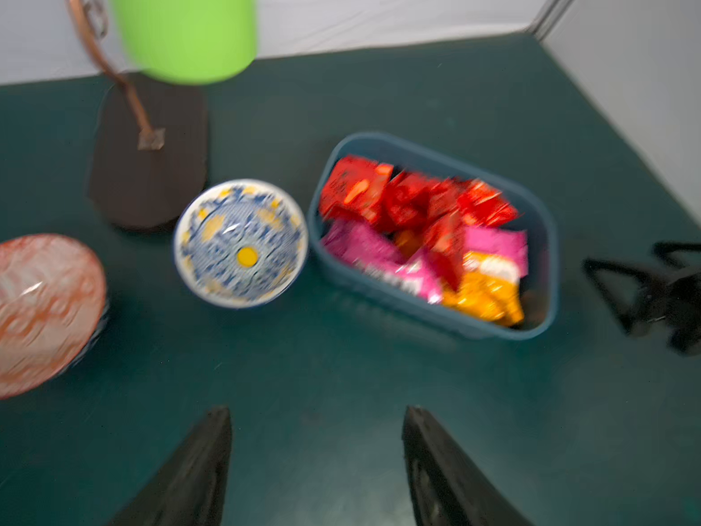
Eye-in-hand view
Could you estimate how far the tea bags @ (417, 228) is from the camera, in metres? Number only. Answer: 0.334
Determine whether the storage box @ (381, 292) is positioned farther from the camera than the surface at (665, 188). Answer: No.
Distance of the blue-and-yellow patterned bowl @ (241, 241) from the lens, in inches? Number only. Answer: 11.9
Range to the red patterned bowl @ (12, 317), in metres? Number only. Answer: 0.228
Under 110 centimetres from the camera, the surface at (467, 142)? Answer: Yes.
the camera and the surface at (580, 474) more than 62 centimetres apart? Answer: No.
